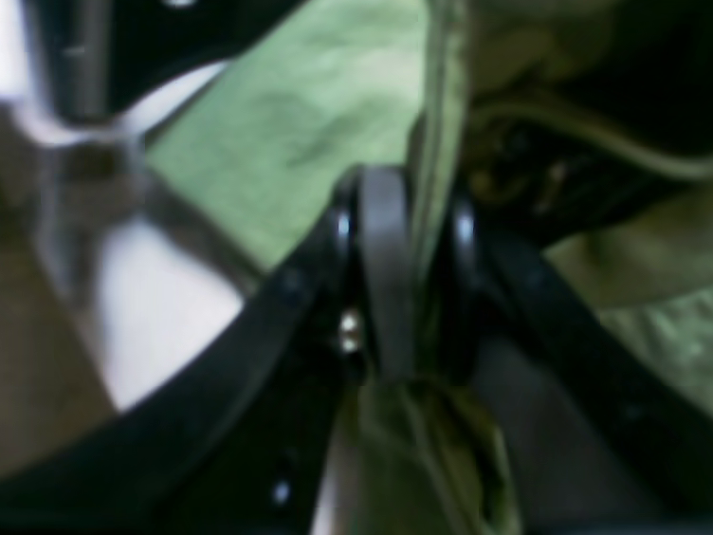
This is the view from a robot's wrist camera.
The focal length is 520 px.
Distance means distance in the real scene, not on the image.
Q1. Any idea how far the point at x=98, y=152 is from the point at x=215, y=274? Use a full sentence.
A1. From the point at x=98, y=152 to the point at x=215, y=274 it is 0.062 meters.

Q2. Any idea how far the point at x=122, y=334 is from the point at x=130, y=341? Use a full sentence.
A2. From the point at x=122, y=334 to the point at x=130, y=341 it is 0.004 meters.

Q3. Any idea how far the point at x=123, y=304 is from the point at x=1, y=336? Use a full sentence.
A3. From the point at x=123, y=304 to the point at x=1, y=336 it is 0.989 meters.

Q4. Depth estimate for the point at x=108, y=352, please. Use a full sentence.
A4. The distance between the lens and the point at x=108, y=352 is 0.200 meters.

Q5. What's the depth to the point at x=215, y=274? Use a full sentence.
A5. The range from the camera to the point at x=215, y=274 is 0.192 meters.

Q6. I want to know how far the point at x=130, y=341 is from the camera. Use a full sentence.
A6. Measured from the camera, the point at x=130, y=341 is 0.199 meters away.

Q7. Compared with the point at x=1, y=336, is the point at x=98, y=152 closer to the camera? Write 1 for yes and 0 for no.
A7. 1

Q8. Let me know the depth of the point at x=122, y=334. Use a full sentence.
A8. The point at x=122, y=334 appears at a camera distance of 0.199 meters.

